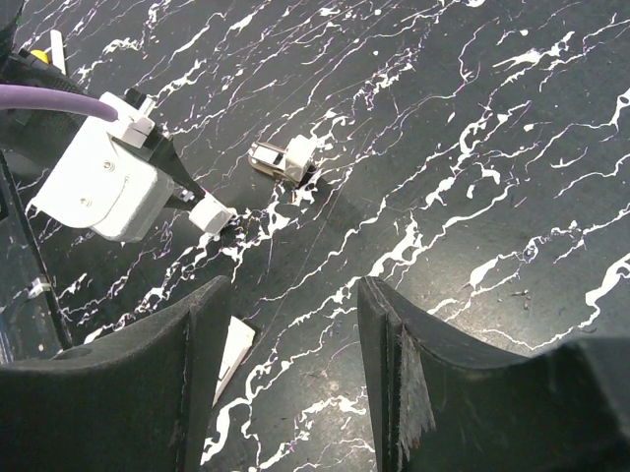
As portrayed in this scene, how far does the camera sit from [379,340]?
113 millimetres

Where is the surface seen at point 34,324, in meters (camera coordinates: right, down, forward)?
(-0.302, 0.092, 0.411)

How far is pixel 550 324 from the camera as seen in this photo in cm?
25.9

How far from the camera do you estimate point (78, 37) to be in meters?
0.529

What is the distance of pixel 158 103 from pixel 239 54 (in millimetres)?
109

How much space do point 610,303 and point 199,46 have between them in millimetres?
466

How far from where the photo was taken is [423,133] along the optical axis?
1.073 feet

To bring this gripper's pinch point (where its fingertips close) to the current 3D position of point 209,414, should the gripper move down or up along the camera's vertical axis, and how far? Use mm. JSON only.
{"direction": "down", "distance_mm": 37}

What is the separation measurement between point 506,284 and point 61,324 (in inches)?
16.65

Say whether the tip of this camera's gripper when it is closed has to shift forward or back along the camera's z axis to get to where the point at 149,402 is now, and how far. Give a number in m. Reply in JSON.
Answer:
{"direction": "back", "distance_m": 0.076}

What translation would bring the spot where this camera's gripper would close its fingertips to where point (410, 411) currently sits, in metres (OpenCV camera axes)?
(0.028, 0.019, -0.069)

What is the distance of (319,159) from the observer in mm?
352

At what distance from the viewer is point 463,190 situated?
0.303 metres

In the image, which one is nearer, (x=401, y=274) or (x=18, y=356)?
(x=401, y=274)

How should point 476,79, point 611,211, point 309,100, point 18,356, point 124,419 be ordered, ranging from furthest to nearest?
point 18,356, point 309,100, point 476,79, point 611,211, point 124,419

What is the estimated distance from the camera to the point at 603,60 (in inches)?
11.69

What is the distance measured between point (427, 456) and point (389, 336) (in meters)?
0.030

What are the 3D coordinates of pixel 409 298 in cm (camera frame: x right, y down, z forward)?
(7.1, 4.5, 29.4)

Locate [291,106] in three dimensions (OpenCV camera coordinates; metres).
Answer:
(-0.023, -0.130, 0.379)

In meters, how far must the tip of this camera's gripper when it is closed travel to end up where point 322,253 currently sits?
0.178

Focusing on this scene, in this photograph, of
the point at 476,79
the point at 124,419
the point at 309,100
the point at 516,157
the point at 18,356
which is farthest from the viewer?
the point at 18,356

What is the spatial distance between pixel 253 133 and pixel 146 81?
0.180 meters

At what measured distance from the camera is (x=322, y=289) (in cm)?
31.7

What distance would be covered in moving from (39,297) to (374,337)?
0.441m

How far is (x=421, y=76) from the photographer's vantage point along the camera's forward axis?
0.343 meters

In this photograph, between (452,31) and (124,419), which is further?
(452,31)

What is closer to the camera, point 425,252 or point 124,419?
point 124,419
